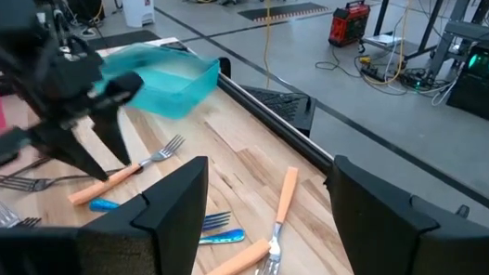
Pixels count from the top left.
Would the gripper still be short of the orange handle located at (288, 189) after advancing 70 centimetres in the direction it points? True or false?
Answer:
false
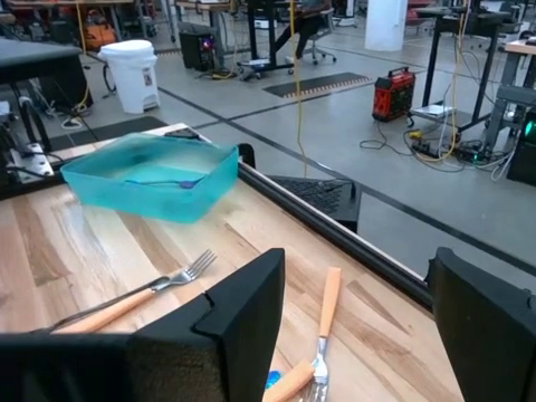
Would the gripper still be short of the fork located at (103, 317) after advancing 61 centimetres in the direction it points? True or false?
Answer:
false
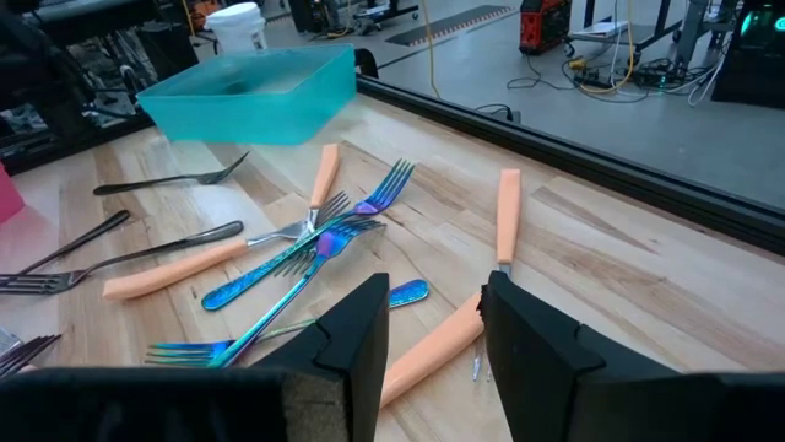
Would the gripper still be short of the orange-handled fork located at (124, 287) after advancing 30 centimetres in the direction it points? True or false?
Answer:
false
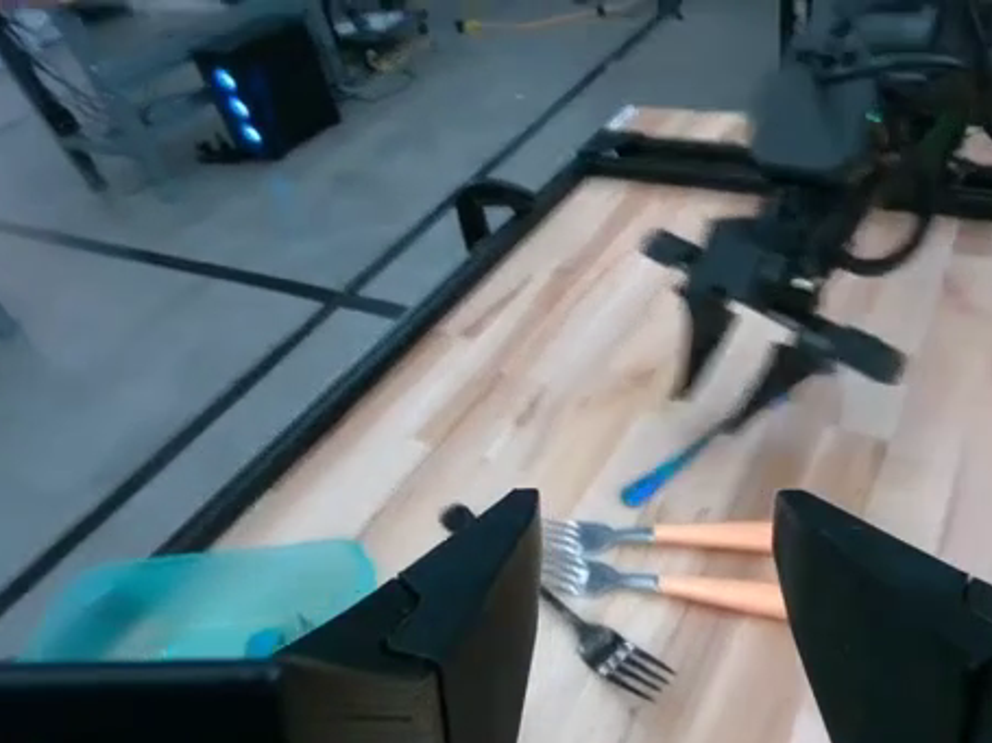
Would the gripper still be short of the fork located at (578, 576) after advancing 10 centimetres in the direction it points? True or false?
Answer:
true
